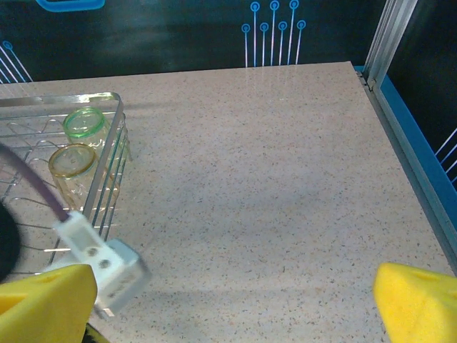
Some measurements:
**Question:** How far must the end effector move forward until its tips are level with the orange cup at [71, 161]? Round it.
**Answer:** 10 inches or so.

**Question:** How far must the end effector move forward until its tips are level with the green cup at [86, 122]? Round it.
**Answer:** 12 inches or so.

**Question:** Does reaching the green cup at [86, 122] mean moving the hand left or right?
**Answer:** Looks like left.

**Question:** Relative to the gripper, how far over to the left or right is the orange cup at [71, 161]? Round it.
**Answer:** 8 inches to the left, roughly.

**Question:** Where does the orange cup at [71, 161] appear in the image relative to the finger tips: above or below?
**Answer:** In the image, the orange cup at [71, 161] is above the finger tips.

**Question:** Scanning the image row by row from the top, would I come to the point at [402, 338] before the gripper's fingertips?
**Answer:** No.

